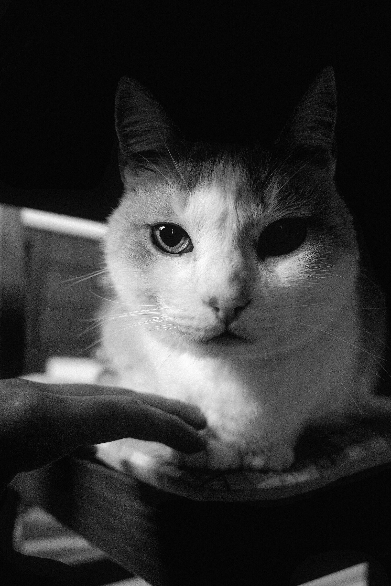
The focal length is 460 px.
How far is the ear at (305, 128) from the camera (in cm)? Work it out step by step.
Endpoints: (330, 67), (292, 160)
Real size ≈ 6.3 cm
Size in the image = √((330 − 292)² + (160 − 67)²) = 100 px
Depth = focal length × real size / size in the image = 460 × 6.3 / 100 = 29.0 cm
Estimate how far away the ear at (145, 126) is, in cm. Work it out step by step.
Endpoints: (125, 76), (137, 184)
Real size ≈ 6.8 cm
Size in the image = √((137 − 125)² + (184 − 76)²) = 109 px
Depth = focal length × real size / size in the image = 460 × 6.8 / 109 = 28.7 cm
